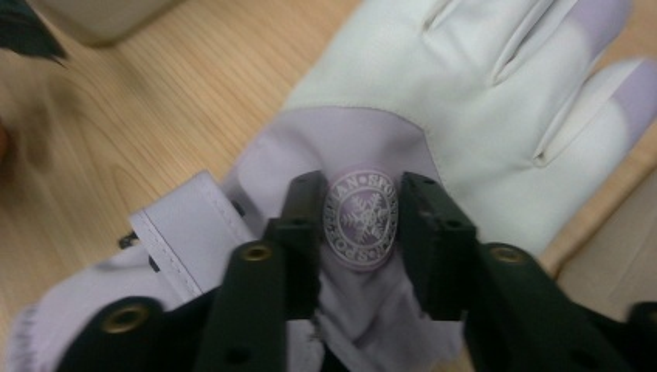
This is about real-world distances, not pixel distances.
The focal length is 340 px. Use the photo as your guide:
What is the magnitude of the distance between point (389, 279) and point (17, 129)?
0.239 meters

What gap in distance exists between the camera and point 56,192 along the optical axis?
0.187 m

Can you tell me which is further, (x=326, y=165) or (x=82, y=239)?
(x=82, y=239)

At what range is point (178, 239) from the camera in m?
0.084

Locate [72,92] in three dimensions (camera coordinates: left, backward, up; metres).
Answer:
(0.161, -0.211, 0.060)

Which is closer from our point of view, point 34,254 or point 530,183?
point 530,183

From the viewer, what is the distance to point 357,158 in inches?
3.84

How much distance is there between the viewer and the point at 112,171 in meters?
0.190

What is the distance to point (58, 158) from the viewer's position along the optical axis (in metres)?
0.194

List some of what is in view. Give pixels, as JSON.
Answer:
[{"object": "top glove", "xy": [433, 86]}]

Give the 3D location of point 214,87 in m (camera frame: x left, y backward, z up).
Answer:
(0.069, -0.205, 0.061)

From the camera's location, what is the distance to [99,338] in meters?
0.053

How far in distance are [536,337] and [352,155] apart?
0.063 m

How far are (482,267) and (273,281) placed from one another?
4.1 centimetres

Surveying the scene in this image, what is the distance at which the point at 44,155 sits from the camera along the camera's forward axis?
0.196 metres

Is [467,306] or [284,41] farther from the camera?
[284,41]

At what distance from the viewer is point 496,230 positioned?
12.4cm

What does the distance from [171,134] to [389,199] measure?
15.2 centimetres
